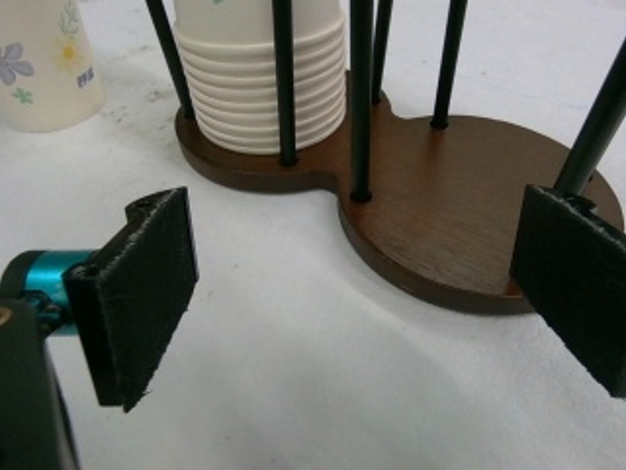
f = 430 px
Could you tell me how far apart the brown wooden holder at pixel 474,214 and the surface at 415,218 really are?
(A) 0.010 m
(B) 0.022 m
Answer:
B
Tell me how far into the scene the surface at 302,294 sits, measured from the camera.
(A) 0.148 m
(B) 0.084 m
(C) 0.457 m
(D) 0.260 m
Answer:
A
The surface at 415,218 or the surface at 448,134: which one is nearer the camera?
(A) the surface at 415,218
(B) the surface at 448,134
Answer:
A
how far away is the surface at 222,308 from the surface at 564,126
(A) 0.053 m
(B) 0.193 m
(C) 0.101 m
(D) 0.028 m
Answer:
B
How far back from the lens is the brown wooden holder at pixel 474,214?
(A) 0.094 m
(B) 0.258 m
(C) 0.156 m
Answer:
C
